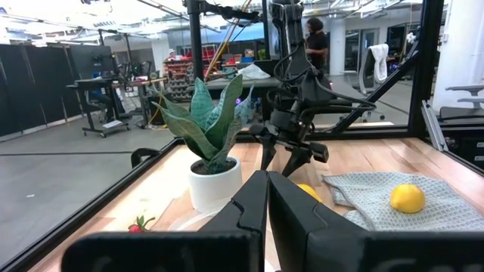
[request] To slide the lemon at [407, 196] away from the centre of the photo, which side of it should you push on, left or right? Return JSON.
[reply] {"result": "left"}
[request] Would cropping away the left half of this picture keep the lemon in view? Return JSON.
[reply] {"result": "yes"}
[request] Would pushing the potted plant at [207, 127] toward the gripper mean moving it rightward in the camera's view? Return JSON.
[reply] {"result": "yes"}
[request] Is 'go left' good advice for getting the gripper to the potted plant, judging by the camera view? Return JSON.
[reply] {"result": "yes"}
